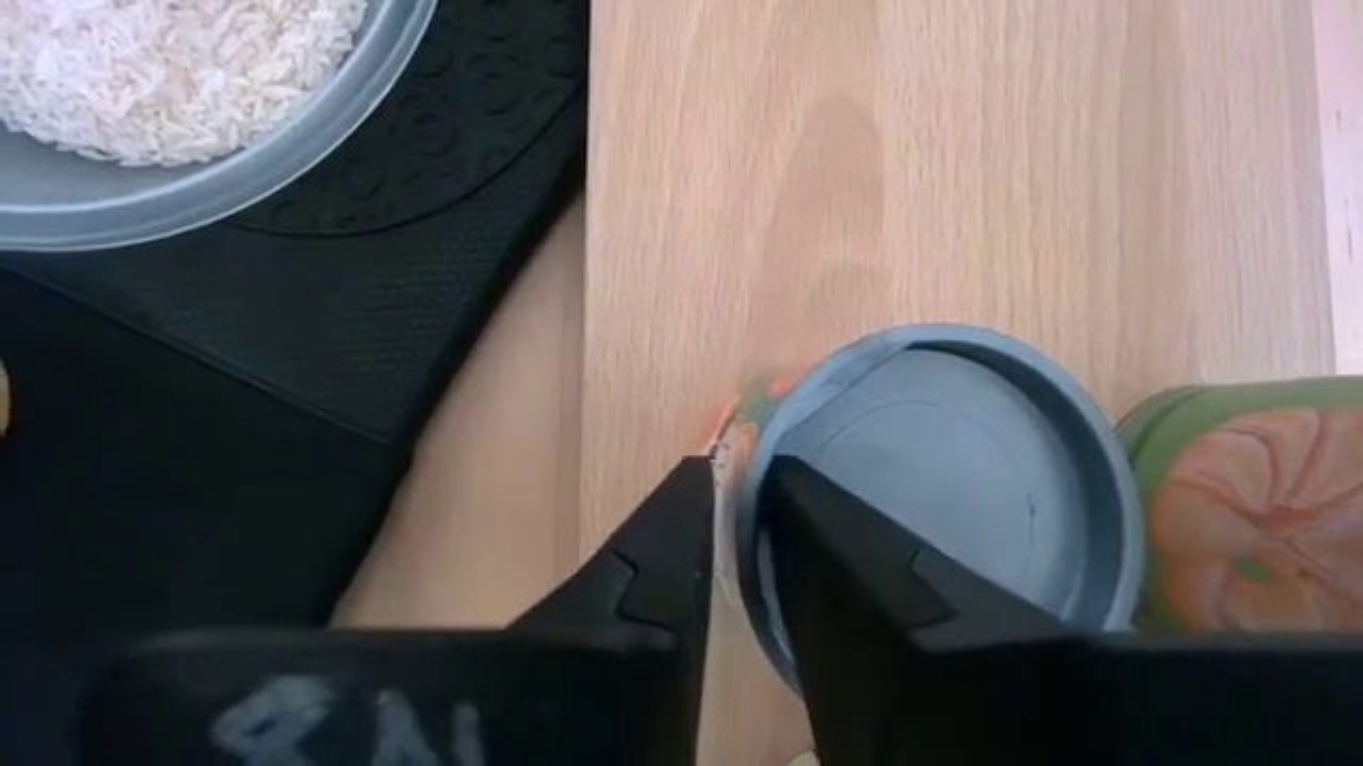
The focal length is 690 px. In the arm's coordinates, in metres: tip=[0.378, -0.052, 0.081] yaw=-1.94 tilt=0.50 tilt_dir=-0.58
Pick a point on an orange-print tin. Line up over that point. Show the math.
Orange-print tin: at (935, 501)
Where the gripper would land: (745, 498)
Error right in the picture ~ 0.030 m
Error up in the picture ~ 0.000 m
Picture right, in the arm's axes = (cos(yaw), sin(yaw)) = (cos(-1.94), sin(-1.94)) = (-0.361, -0.933)
Picture up, in the arm's axes = (-sin(yaw), cos(yaw)) = (0.933, -0.361)
Move = error right * picture right + error up * picture up = 0.030 * (-0.361, -0.933) + 0.000 * (0.933, -0.361) = (-0.011, -0.028) m
Goal = tip + move = (0.378, -0.052) + (-0.011, -0.028) = (0.367, -0.080) m
Length of the move = sqrt((-0.011)**2 + (-0.028)**2) = 0.030 m
Lined up to begin with (within 0.02 m)? 0.030 >= 0.02, so no
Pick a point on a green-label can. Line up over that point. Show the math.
Green-label can: at (1259, 501)
Where the gripper would land: (745, 498)
Error right in the picture ~ 0.101 m
Error up in the picture ~ -0.001 m
Picture right, in the arm's axes = (cos(yaw), sin(yaw)) = (cos(-1.94), sin(-1.94)) = (-0.361, -0.933)
Picture up, in the arm's axes = (-sin(yaw), cos(yaw)) = (0.933, -0.361)
Move = error right * picture right + error up * picture up = 0.101 * (-0.361, -0.933) + (-0.001) * (0.933, -0.361) = (-0.037, -0.094) m
Goal = tip + move = (0.378, -0.052) + (-0.037, -0.094) = (0.341, -0.146) m
Length of the move = sqrt((-0.037)**2 + (-0.094)**2) = 0.101 m
Lined up to begin with (within 0.02 m)? 0.101 >= 0.02, so no
